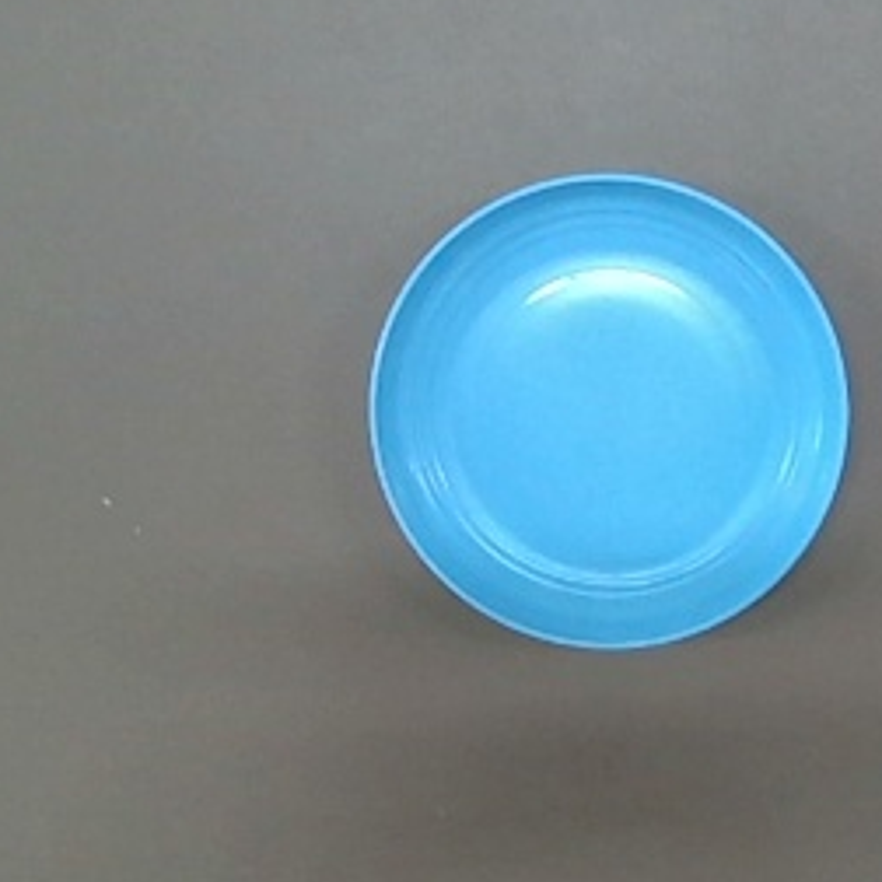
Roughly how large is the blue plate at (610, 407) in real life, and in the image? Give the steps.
Actual size ≈ 19.9 cm
Opposite edges: (369, 413), (852, 413)
Apparent size = 852 − 369 = 483 px
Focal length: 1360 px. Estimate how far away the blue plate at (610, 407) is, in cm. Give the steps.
Depth = focal length × actual size / apparent size = 1360 × 19.9 / 483 = 56.0 cm
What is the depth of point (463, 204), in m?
0.574
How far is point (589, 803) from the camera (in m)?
0.613
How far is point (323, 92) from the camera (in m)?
0.567
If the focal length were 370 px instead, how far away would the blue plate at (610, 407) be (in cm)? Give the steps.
Depth = focal length × actual size / apparent size = 370 × 19.9 / 483 = 15.2 cm
